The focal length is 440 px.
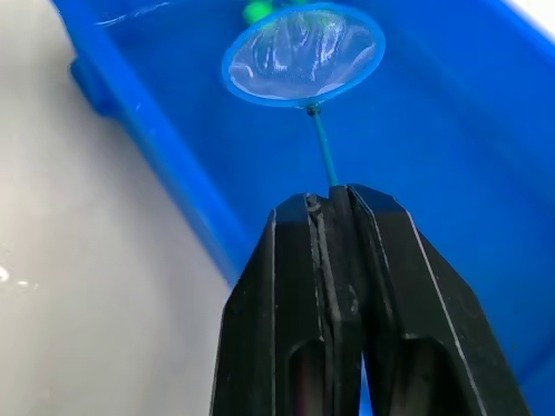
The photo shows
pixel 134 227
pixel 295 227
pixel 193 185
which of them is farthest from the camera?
pixel 134 227

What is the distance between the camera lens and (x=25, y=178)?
0.723 ft

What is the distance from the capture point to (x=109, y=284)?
0.198 m

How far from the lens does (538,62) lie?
19.9cm

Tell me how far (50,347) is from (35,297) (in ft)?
0.078

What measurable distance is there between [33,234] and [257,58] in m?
0.131

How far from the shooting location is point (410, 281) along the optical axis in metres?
0.061

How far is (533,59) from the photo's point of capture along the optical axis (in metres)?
0.200

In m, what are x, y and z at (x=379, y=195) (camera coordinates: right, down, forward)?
(0.019, -0.002, 0.080)

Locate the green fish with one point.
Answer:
[266,5]

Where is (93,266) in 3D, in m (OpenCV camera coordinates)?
(-0.083, 0.026, 0.202)

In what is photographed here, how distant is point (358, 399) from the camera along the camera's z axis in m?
0.065

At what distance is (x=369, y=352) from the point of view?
0.066m

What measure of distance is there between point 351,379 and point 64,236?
181 millimetres

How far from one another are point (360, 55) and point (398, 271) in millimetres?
155

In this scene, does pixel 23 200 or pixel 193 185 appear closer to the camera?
pixel 193 185

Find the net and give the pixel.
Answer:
(301, 50)

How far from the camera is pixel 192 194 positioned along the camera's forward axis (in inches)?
5.88

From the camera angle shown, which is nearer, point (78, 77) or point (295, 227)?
point (295, 227)
